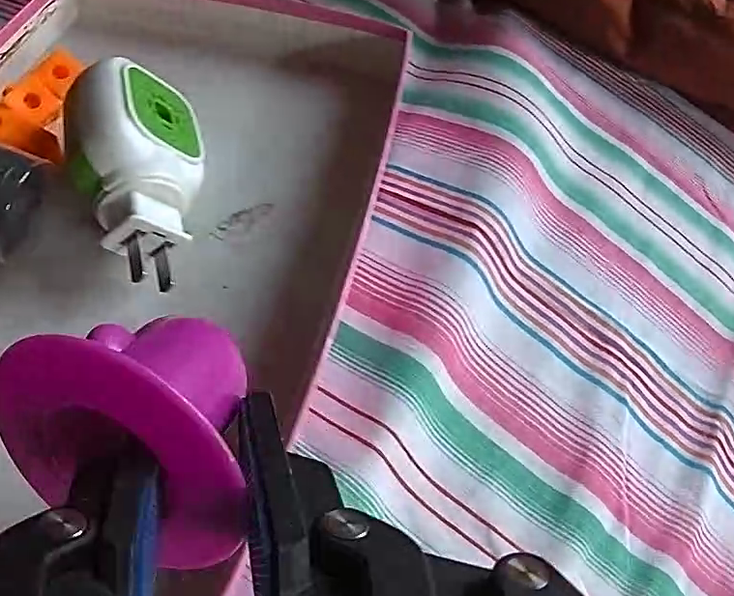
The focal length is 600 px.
Prompt: Find which of point (105, 396) and point (589, 383) lies farther from the camera.
Response: point (589, 383)

Prompt: Is distance camera to point (351, 470) smaller than 32 cm? Write 1 for yes and 0 for no.
Response: 1

Prompt: What distance separates point (663, 518) from the camera (cm)? Roughly is fine. Digits only.
Response: 20

Prompt: What depth does the camera see point (339, 228) at (cm)? Roughly is fine. Digits only.
Response: 23

Prompt: Which is at a greater distance from the camera, point (176, 171) or point (648, 42)?
Response: point (648, 42)

Prompt: Any idea how far point (351, 470) is from point (589, 383) (cm)? Roughly is fine. Digits only.
Response: 10

